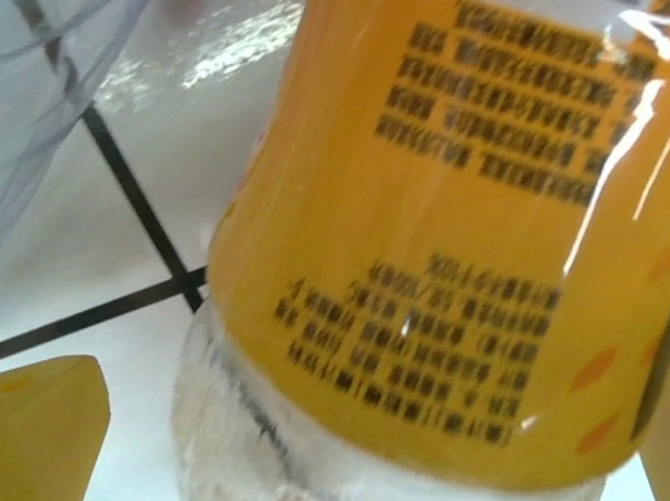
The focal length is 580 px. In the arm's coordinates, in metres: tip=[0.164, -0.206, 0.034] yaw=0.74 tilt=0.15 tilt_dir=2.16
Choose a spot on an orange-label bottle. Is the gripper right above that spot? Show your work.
Orange-label bottle: pixel (561, 29)
Where the gripper would land: (365, 298)
Error right in the picture ≈ 0.014 m
Error up in the picture ≈ 0.059 m
Picture right, in the arm's axes = (cos(yaw), sin(yaw)) = (cos(0.74), sin(0.74)) = (0.738, 0.674)
Picture up, in the arm's axes = (-sin(yaw), cos(yaw)) = (-0.674, 0.738)
Move = error right × picture right + error up × picture up = 0.014 × (0.738, 0.674) + 0.059 × (-0.674, 0.738) = (-0.029, 0.053) m
Target = tip + move = (0.164, -0.206) + (-0.029, 0.053) = (0.135, -0.153) m
Distance to move = √((-0.029)² + 0.053²) = 0.060 m
Lined up (within 0.02 m)? 0.060 ≥ 0.02, so no
